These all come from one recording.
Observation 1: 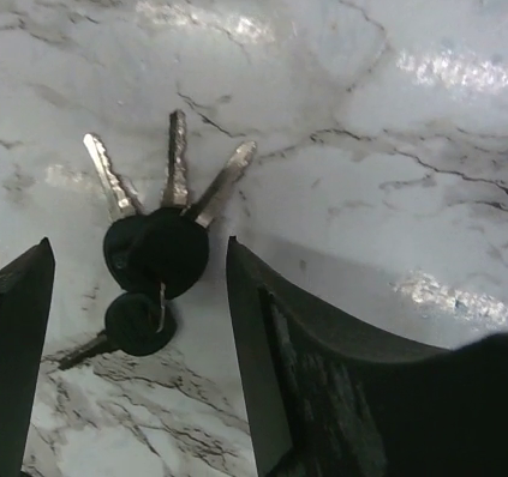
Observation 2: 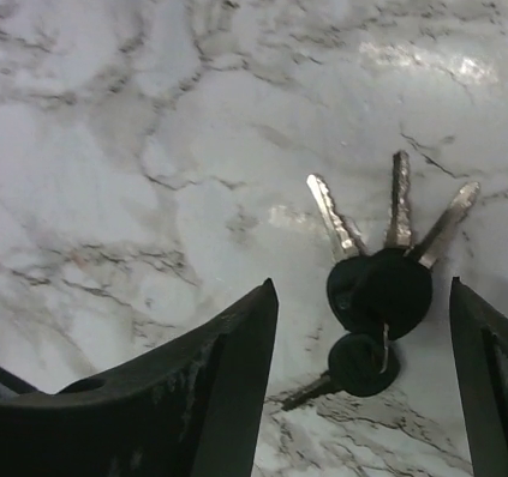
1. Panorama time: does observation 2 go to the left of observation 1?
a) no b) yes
b) yes
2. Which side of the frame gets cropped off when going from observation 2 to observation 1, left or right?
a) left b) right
a) left
